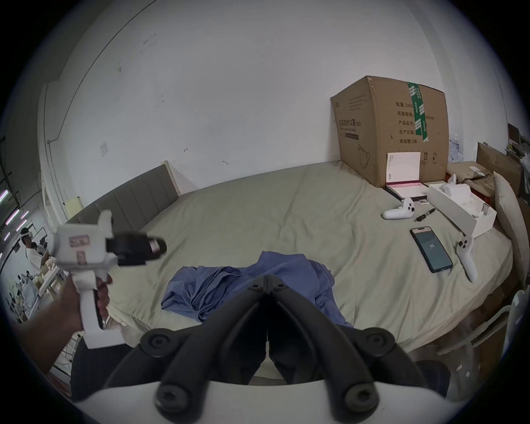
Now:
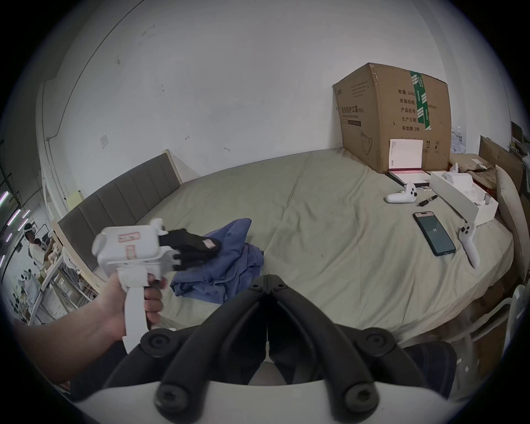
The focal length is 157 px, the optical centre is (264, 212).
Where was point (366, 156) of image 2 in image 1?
[363, 169]
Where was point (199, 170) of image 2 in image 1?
[198, 182]
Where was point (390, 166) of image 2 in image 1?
[387, 179]
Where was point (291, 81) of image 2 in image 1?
[289, 94]
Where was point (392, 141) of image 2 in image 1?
[389, 154]
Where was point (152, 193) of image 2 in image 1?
[150, 204]
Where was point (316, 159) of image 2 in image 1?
[314, 173]
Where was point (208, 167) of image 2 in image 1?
[206, 180]
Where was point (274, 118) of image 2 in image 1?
[272, 132]
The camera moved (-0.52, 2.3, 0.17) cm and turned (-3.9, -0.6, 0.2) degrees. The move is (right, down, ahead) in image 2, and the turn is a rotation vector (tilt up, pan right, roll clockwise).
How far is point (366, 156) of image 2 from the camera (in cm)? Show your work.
Match in image 1: (363, 169)
Lens distortion: too large to triangulate
Estimated depth ≈ 68.6 cm
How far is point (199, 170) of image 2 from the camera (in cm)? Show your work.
Match in image 1: (198, 182)
Lens distortion: too large to triangulate
Estimated depth ≈ 134.9 cm
